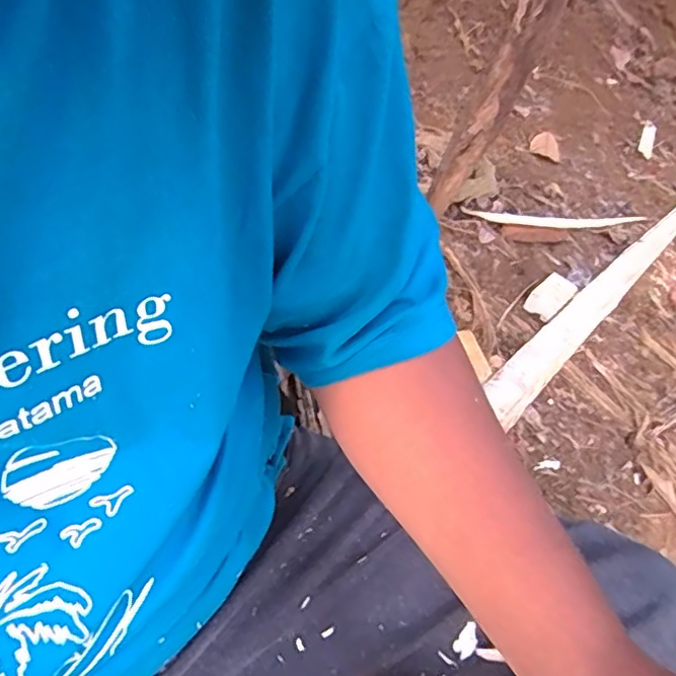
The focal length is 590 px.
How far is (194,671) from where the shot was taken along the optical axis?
1.070 feet

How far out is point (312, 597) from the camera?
37.1cm

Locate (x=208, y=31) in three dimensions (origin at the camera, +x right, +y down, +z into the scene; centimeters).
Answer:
(-4.0, -9.4, 17.6)

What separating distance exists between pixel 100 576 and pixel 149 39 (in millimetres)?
200

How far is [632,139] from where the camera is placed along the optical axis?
1.493 metres

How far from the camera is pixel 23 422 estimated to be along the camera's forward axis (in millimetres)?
197

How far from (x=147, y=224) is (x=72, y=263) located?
27 mm

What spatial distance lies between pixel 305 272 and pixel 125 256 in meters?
0.096

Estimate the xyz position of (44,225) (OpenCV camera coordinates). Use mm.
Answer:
(-87, -33, 170)

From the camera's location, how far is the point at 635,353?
90.5 cm

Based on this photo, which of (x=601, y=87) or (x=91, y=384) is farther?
(x=601, y=87)

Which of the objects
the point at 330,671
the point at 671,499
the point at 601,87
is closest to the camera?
the point at 330,671

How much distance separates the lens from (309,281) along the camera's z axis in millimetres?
279

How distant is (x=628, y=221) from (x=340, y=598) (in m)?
1.050

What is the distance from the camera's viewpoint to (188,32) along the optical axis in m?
0.174

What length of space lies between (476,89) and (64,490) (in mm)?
711

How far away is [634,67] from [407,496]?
79.48 inches

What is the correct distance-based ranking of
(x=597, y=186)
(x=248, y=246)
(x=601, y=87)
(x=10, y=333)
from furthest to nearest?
1. (x=601, y=87)
2. (x=597, y=186)
3. (x=248, y=246)
4. (x=10, y=333)

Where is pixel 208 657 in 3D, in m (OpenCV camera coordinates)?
(-0.073, 0.180, 0.333)

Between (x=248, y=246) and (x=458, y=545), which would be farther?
(x=458, y=545)

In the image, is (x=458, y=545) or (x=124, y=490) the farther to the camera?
(x=458, y=545)

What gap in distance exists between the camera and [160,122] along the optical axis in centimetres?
18.0

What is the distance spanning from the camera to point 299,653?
36.2 cm
